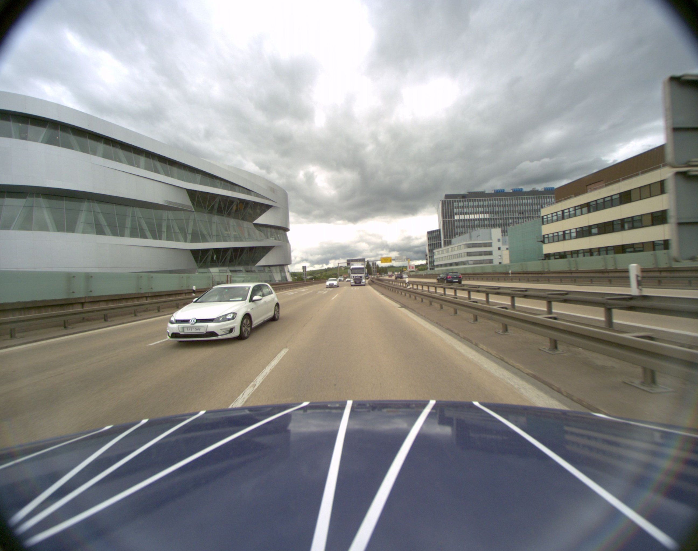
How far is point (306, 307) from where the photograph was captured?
13818 mm

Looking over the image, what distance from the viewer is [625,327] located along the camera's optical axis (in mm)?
5748

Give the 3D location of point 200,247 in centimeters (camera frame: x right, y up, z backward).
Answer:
(-3576, 728, -5856)

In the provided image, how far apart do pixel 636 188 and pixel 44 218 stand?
305 ft

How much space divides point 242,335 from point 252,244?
73.7 metres

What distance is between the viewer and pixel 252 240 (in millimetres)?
75825

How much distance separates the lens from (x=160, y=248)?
5135 cm

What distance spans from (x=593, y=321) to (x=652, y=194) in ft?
164

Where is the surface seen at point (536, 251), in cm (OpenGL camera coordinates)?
(5071, 733, -6676)

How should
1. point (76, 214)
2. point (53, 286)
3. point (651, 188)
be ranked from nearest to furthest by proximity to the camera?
point (53, 286), point (651, 188), point (76, 214)

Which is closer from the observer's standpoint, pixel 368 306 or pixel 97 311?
pixel 97 311

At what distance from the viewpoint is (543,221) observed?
210 ft

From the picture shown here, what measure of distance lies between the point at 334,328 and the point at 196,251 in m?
62.7

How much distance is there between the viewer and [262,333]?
24.8ft

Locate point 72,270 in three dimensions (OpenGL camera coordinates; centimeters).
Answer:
(-4615, 134, -4069)

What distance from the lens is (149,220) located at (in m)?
50.7

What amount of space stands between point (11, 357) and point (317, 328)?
7.48m

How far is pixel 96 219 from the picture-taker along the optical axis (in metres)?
43.8

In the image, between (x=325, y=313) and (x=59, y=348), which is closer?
(x=59, y=348)

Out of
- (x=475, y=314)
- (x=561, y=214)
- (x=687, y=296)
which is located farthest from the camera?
(x=561, y=214)

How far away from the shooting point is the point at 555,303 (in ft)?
18.4

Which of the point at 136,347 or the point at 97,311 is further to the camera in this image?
the point at 97,311

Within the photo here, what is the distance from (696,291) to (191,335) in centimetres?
2192
